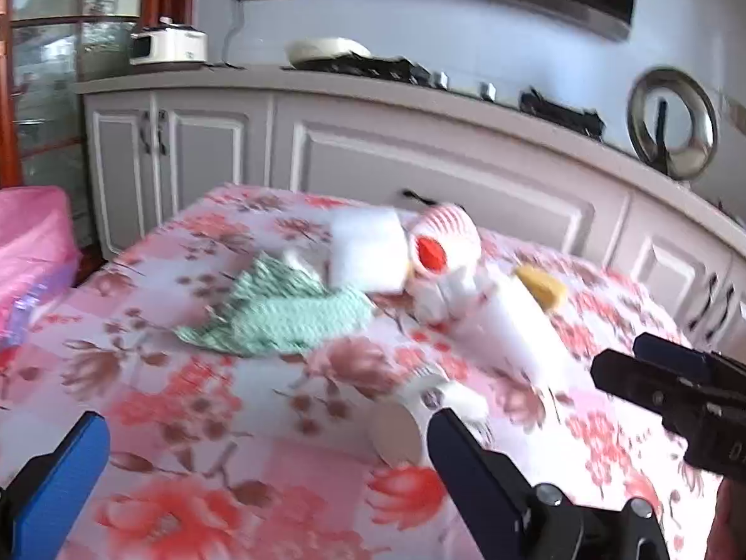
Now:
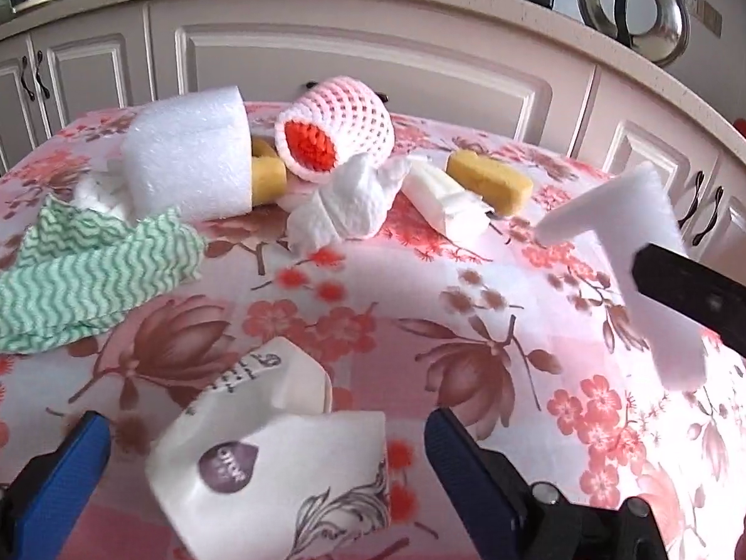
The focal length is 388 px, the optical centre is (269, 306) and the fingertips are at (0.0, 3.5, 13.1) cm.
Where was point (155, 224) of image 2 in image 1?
[351, 289]
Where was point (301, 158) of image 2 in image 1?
[424, 261]
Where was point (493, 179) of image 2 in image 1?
[542, 287]
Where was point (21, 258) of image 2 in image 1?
[237, 292]
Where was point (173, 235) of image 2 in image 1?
[359, 298]
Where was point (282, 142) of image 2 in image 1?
[414, 249]
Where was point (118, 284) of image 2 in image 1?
[327, 321]
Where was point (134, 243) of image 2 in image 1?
[339, 298]
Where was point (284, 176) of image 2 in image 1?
[412, 272]
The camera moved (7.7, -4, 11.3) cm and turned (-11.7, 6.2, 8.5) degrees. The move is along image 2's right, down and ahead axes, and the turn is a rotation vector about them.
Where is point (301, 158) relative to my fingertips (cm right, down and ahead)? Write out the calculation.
Same point in image 1: (424, 261)
Lens distortion: too large to triangulate
Depth by eye ≈ 23.5 cm
Right of the camera ≈ 2.0 cm
Down from the camera ≈ -9.5 cm
From the fingertips = (right, down, depth) - fingertips = (2.0, -9.5, 23.5) - (0.0, 3.5, 13.1) = (2.0, -13.0, 10.4) cm
If I closed now, would that point be between the fingertips? no
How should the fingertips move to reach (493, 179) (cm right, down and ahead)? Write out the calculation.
Same point in image 1: (542, 287)
Lens distortion: too large to triangulate
Depth by eye ≈ 23.9 cm
Right of the camera ≈ 16.4 cm
Down from the camera ≈ -9.3 cm
From the fingertips = (right, down, depth) - fingertips = (16.4, -9.3, 23.9) - (0.0, 3.5, 13.1) = (16.4, -12.8, 10.8) cm
If I closed now, would that point be between the fingertips? no
